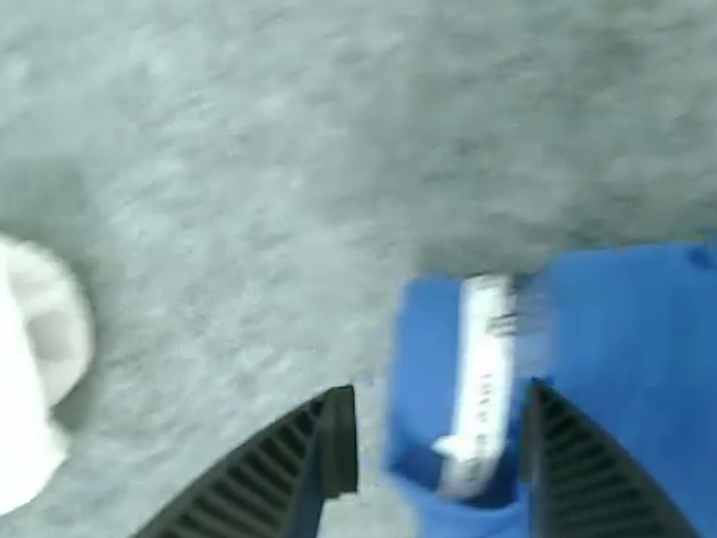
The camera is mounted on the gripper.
Along the camera's viewing axis, the white label near (482, 381) is 15.5cm out.
Out of the spot at pixel (230, 482) and the spot at pixel (604, 136), closest to the camera is the spot at pixel (230, 482).
The estimated depth of the spot at pixel (37, 74) from the camera is 19.5cm.
The distance between the lens and the spot at pixel (334, 298) is 18.9cm.
Seen from the camera, the spot at pixel (83, 517) lies at a depth of 20.5cm.
The spot at pixel (181, 320) sits 19.6cm from the camera.
